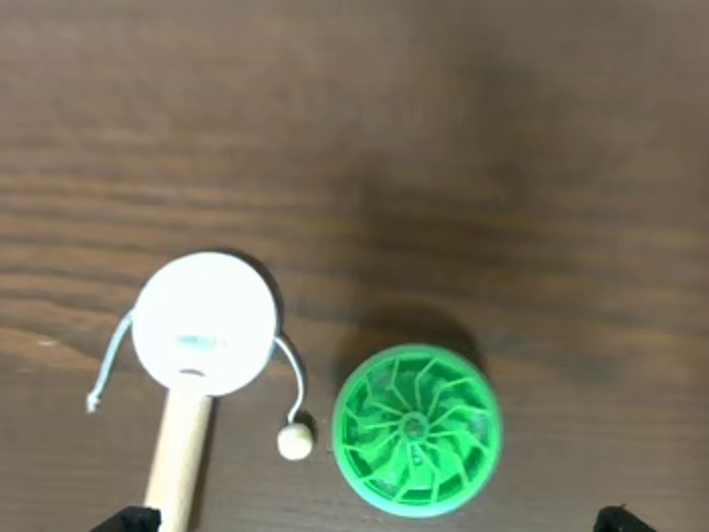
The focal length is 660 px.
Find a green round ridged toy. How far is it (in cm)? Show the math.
Location: (419, 418)
Opposite edges: (416, 345), (416, 516)
Apparent span = 516 - 345 = 171 px
Actual span ≈ 5.2 cm
Distance from the camera = focal length * actual span / apparent span = 660 * 5.2 / 171 = 20.1 cm
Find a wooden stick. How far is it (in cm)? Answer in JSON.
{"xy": [182, 440], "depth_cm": 21.6}
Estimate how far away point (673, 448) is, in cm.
21.4
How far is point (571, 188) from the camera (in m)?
0.23
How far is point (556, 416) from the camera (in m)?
0.22
